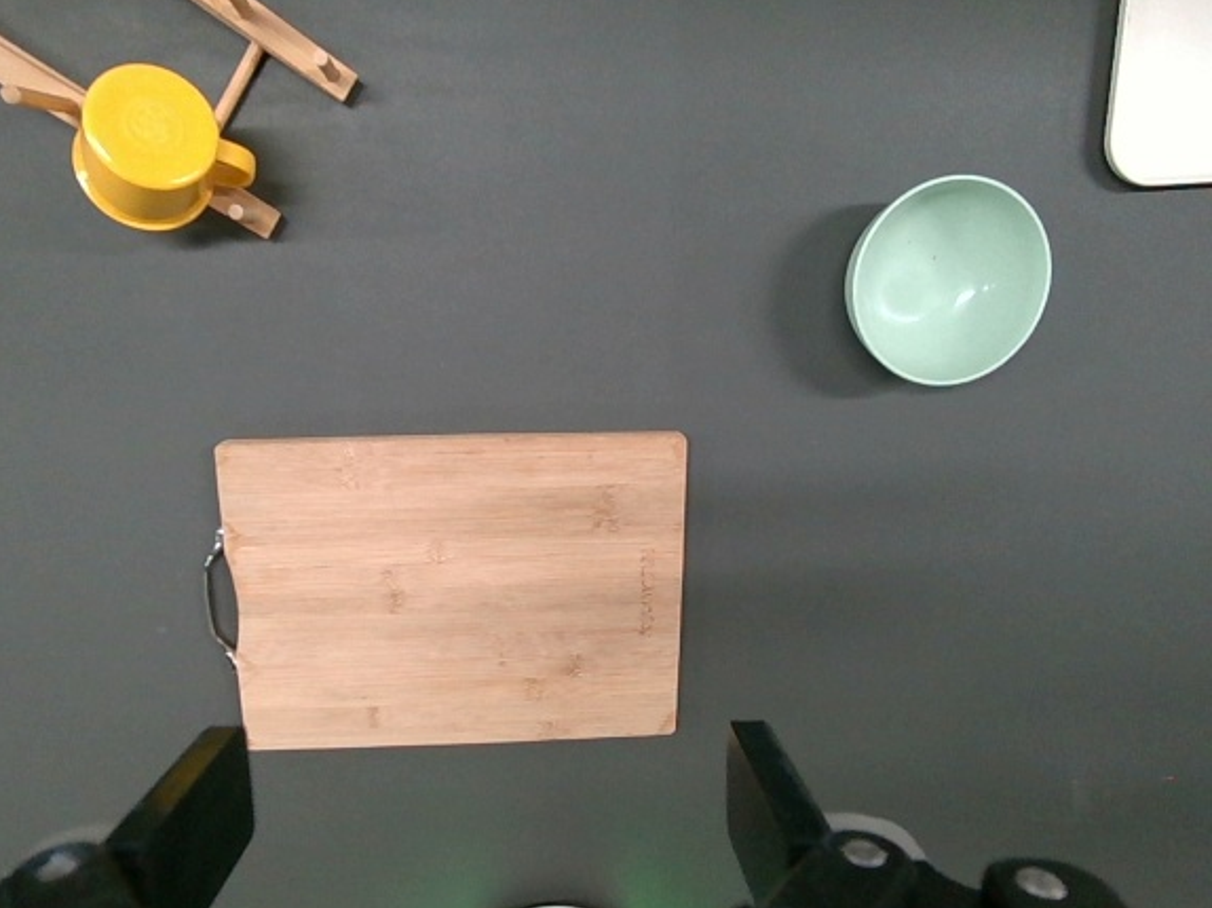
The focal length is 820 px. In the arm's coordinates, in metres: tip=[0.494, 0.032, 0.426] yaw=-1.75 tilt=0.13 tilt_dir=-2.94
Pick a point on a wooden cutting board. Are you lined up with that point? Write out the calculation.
Wooden cutting board: pixel (444, 590)
Going straight down, the gripper lands at: (498, 429)
Offset right in the picture ≈ -0.044 m
Offset up in the picture ≈ -0.118 m
Picture right, in the arm's axes = (cos(yaw), sin(yaw)) = (cos(-1.75), sin(-1.75)) = (-0.178, -0.984)
Picture up, in the arm's axes = (-sin(yaw), cos(yaw)) = (0.984, -0.178)
Move = offset right * picture right + offset up * picture up = -0.044 * (-0.178, -0.984) + (-0.118) * (0.984, -0.178) = (-0.108, 0.064) m
Target = tip + move = (0.494, 0.032) + (-0.108, 0.064) = (0.386, 0.096) m
Length of the move = sqrt((-0.108)^2 + 0.064^2) = 0.126 m
Lined up (within 0.02 m)? 0.126 >= 0.02, so no
